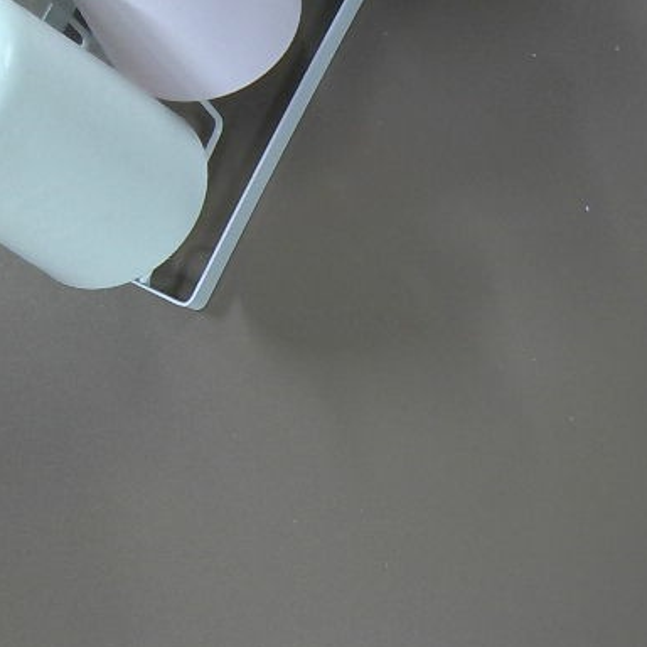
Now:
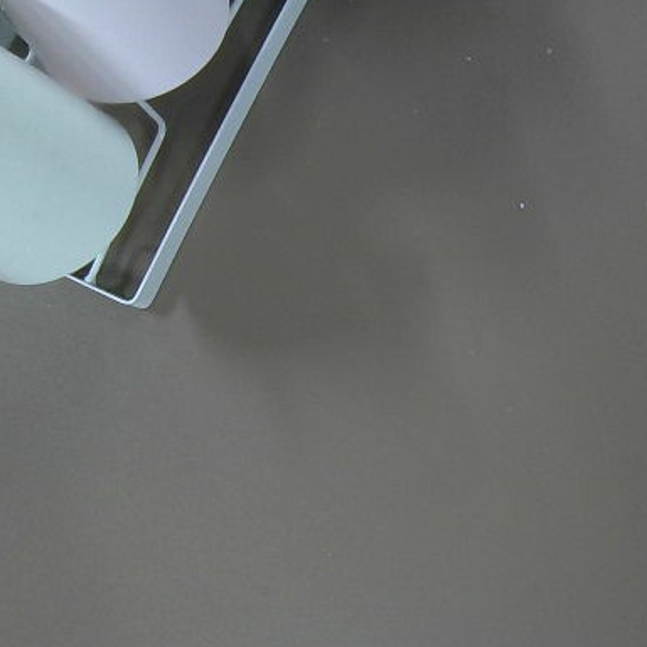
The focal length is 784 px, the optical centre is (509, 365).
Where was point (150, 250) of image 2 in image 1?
[205, 250]
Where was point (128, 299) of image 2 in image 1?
[184, 300]
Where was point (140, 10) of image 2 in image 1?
[215, 7]
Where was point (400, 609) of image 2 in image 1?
[459, 620]
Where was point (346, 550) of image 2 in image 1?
[404, 559]
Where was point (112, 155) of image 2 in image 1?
[183, 156]
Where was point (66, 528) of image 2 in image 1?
[119, 533]
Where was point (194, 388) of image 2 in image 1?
[250, 392]
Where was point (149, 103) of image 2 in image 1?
[211, 102]
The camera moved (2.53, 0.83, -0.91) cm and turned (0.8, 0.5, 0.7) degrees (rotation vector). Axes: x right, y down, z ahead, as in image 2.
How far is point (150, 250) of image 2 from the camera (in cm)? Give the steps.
Same point in image 1: (205, 250)
Lens distortion: small
With the camera's turn undone = (205, 250) rotated by (-0.8, -0.5, -0.7) degrees = (196, 265)
Parallax in x = 196 - 150 = 46 px
Pixels from centre = 196 - 509 = -313 px
Depth = (focal length · move right - pixels from centre · move ahead) / parallax = (784 · 2.53 - (-313) · (-0.91)) / 46 = (1983.52 - 284.83) / 46 = 1698.69 / 46 = 36.9 cm
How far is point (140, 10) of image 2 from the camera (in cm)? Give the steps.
Same point in image 1: (215, 7)
Lens distortion: small
With the camera's turn undone = (215, 7) rotated by (-0.8, -0.5, -0.7) degrees = (205, 23)
Parallax in x = 205 - 140 = 65 px
Pixels from centre = 205 - 509 = -304 px
Depth = (focal length · move right - pixels from centre · move ahead) / parallax = (784 · 2.53 - (-304) · (-0.91)) / 65 = (1983.52 - 276.64) / 65 = 1706.88 / 65 = 26.3 cm
